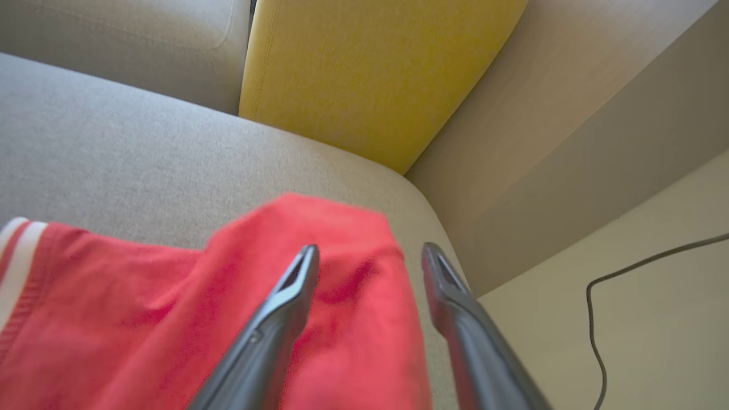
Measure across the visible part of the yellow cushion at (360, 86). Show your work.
Real span ~ 30.7 cm
Edge pixels: (242, 86), (472, 86)
Span in pixels = 472 - 242 = 230 px
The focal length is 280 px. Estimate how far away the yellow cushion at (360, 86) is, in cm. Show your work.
Depth = focal length * real span / span in pixels = 280 * 30.7 / 230 = 37.4 cm
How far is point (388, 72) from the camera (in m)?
0.348
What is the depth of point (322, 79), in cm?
35.6
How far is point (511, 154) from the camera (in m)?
0.314
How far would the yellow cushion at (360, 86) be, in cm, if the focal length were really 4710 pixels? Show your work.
Depth = focal length * real span / span in pixels = 4710 * 30.7 / 230 = 628.7 cm
